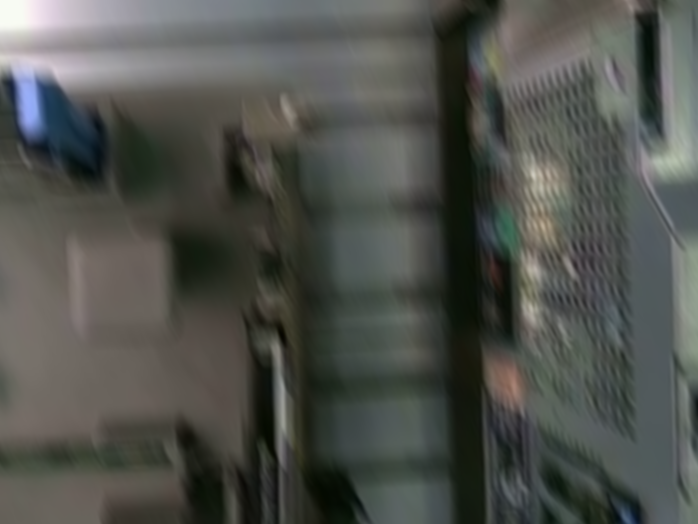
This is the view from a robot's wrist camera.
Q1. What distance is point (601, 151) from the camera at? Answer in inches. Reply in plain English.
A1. Estimated at 10.4 in.

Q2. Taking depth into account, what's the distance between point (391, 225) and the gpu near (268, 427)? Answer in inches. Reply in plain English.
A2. roughly 4.9 in

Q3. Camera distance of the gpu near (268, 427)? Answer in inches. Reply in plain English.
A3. It's about 11.9 in away.

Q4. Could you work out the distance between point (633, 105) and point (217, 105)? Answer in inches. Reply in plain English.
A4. About 7.3 in apart.

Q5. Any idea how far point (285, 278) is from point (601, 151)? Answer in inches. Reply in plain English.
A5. It comes to 4.4 in.

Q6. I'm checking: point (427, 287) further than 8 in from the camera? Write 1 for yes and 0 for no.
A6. 1

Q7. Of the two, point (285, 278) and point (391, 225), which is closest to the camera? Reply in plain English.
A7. The nearer one is point (285, 278).

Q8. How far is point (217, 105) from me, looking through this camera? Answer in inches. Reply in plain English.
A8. About 14.4 in from the camera.

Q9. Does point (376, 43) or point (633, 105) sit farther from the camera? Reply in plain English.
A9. That would be point (376, 43).

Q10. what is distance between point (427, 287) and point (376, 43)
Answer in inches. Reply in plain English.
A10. The distance is about 4.5 in.

